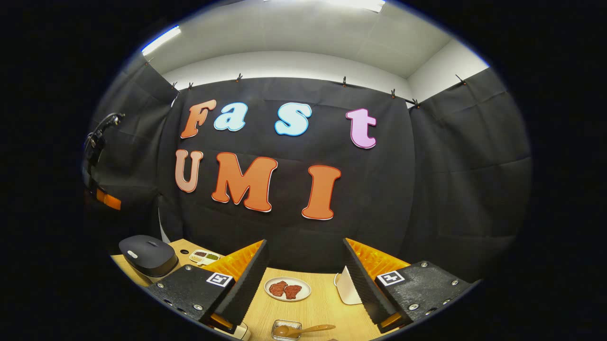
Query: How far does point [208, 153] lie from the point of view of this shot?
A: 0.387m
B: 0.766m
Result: B
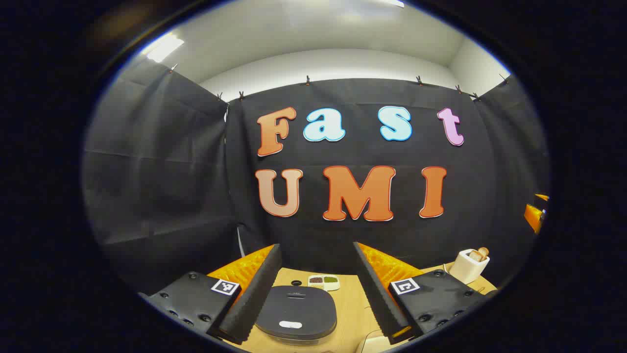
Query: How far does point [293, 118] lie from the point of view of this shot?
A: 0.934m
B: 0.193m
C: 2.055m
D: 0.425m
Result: A
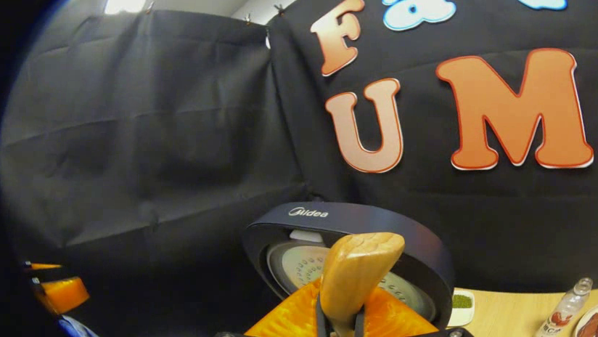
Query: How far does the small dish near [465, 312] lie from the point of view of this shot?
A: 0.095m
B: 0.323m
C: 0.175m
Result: B
